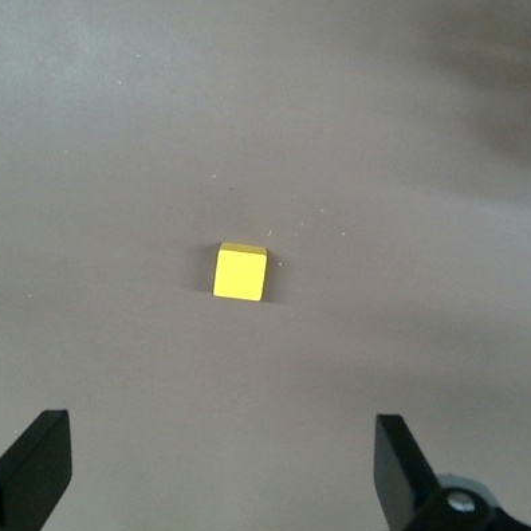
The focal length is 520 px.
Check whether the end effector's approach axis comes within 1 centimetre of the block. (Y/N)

N

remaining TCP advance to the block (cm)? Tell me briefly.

37.2 centimetres forward.

